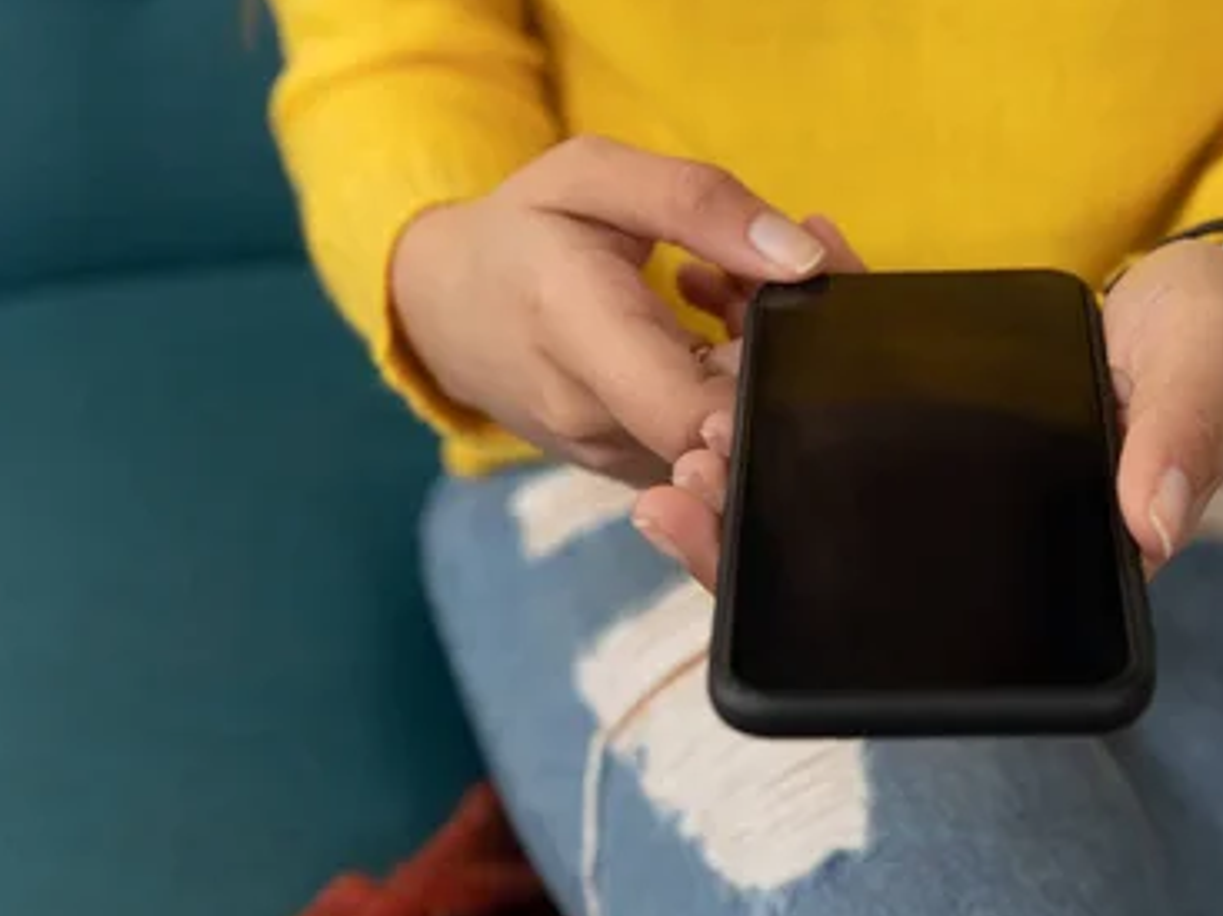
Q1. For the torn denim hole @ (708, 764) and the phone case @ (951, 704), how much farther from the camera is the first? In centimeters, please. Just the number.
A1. 13.0

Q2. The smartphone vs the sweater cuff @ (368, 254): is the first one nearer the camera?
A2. yes

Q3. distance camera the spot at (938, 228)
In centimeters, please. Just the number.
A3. 74.5

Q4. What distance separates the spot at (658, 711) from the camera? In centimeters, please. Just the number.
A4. 67.7

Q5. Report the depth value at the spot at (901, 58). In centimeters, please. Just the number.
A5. 72.4

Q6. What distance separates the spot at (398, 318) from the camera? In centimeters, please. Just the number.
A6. 70.1

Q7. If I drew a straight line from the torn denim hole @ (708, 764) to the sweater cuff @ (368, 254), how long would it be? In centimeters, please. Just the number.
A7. 15.3

